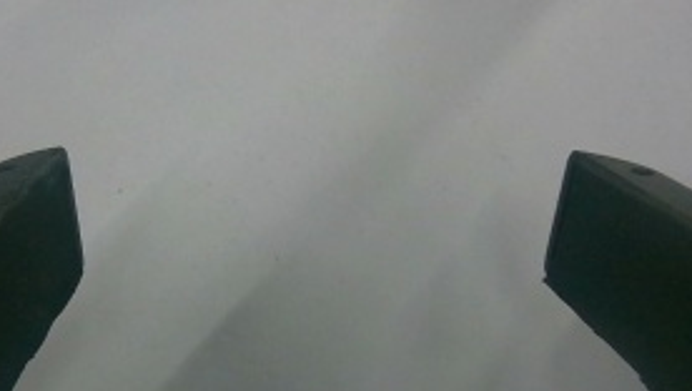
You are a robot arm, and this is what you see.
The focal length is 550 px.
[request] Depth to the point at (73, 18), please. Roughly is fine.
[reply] The distance between the lens and the point at (73, 18) is 7 in.
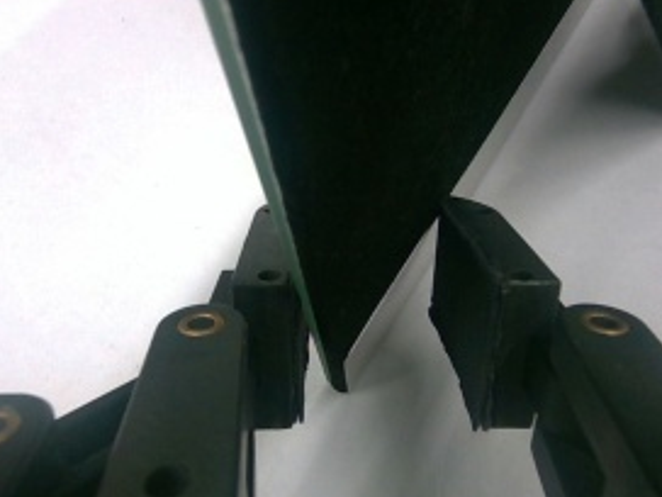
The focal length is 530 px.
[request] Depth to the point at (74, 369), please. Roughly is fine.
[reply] The distance between the lens and the point at (74, 369) is 5 in.
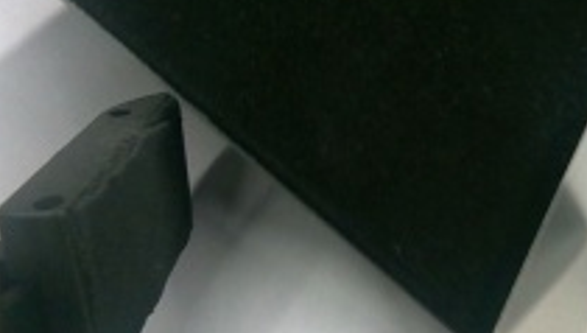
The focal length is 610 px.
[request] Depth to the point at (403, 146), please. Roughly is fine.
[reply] The distance between the lens and the point at (403, 146) is 4 in.
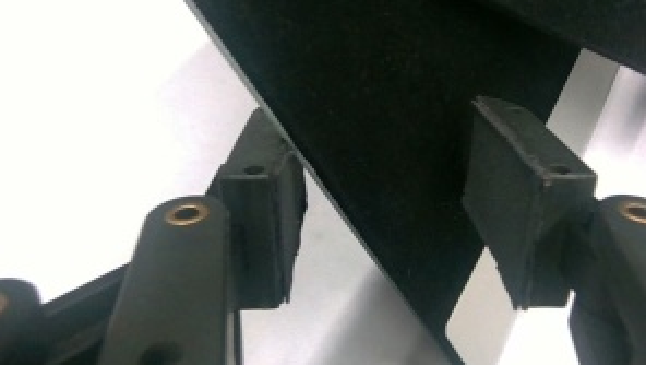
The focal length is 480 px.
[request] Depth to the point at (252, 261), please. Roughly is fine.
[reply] The distance between the lens and the point at (252, 261) is 3 in.
